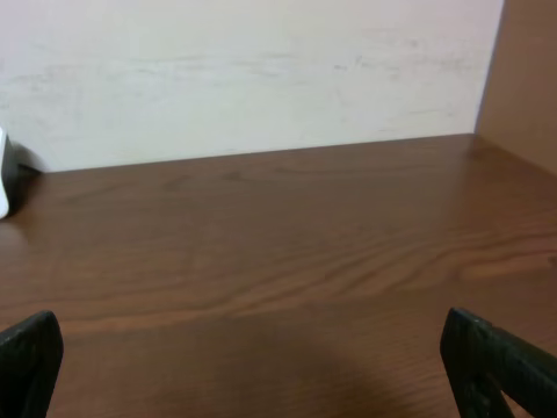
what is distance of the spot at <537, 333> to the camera 307mm
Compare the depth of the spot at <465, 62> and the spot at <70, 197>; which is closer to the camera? the spot at <70, 197>
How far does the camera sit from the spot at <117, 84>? 507mm
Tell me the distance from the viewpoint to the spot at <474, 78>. 655mm
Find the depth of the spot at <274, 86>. 570mm
